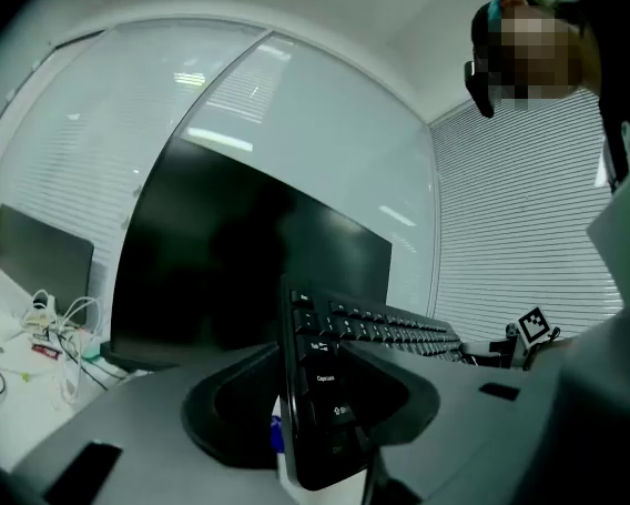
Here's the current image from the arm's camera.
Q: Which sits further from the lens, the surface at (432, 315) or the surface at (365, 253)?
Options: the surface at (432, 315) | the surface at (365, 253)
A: the surface at (432, 315)
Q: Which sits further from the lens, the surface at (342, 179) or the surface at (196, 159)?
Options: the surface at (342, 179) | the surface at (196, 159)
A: the surface at (342, 179)
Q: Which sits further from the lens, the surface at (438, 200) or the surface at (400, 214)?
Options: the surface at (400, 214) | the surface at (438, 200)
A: the surface at (438, 200)
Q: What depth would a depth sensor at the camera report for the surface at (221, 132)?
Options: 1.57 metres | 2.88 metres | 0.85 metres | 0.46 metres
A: 0.46 metres
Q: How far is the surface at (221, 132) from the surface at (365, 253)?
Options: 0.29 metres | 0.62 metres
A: 0.62 metres
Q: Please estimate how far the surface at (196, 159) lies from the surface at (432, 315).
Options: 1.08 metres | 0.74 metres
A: 1.08 metres
